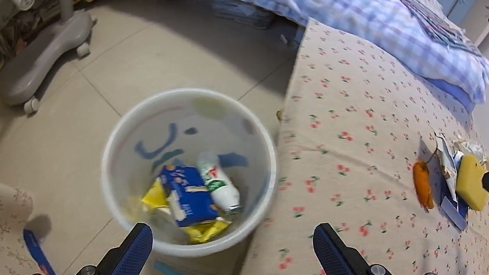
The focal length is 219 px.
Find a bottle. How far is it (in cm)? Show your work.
Position in the image: (217, 183)
Edges: (208, 189), (229, 178)
Span in the image = sqrt((229 - 208)^2 + (189 - 178)^2) = 24 px
Physical span: about 3.5 cm
Distance = focal length * physical span / span in the image = 219 * 3.5 / 24 = 31.9 cm
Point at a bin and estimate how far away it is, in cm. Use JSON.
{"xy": [188, 175], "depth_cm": 31.5}
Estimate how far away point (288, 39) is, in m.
0.777
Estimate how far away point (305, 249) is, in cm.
18.1
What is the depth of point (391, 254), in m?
0.176
